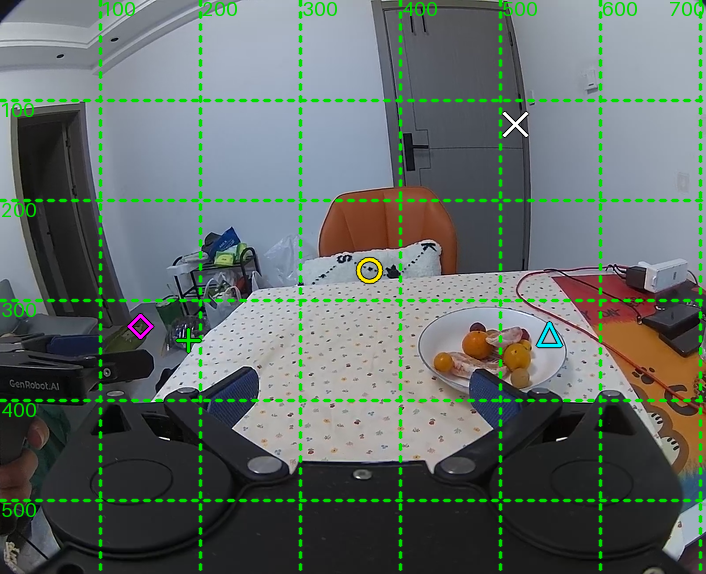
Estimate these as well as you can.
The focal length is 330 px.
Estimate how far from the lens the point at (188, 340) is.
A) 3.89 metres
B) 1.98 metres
B) 1.98 metres
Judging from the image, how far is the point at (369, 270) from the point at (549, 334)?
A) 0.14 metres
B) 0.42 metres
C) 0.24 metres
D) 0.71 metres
D) 0.71 metres
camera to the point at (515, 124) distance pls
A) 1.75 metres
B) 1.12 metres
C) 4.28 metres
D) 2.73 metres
A) 1.75 metres
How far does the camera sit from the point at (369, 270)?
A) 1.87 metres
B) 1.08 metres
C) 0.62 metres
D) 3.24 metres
B) 1.08 metres
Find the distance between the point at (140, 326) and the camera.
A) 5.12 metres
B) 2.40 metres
B) 2.40 metres
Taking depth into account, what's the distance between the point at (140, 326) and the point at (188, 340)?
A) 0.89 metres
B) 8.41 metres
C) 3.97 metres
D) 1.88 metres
A) 0.89 metres
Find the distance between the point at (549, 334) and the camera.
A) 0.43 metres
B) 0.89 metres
A) 0.43 metres
